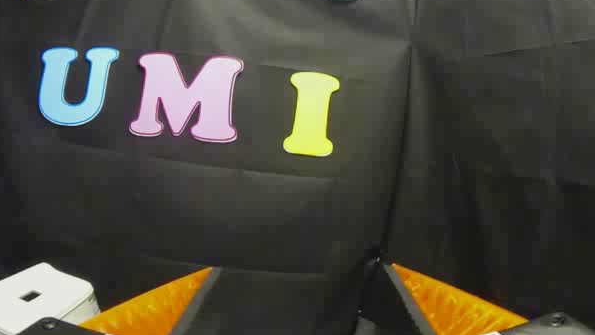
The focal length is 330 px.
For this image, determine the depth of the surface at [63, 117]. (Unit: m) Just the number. 0.911
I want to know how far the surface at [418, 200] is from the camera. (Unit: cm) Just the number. 104.2
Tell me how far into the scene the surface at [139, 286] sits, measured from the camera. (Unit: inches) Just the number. 38.5
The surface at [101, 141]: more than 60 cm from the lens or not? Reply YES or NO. YES
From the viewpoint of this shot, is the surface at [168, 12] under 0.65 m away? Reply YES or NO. NO
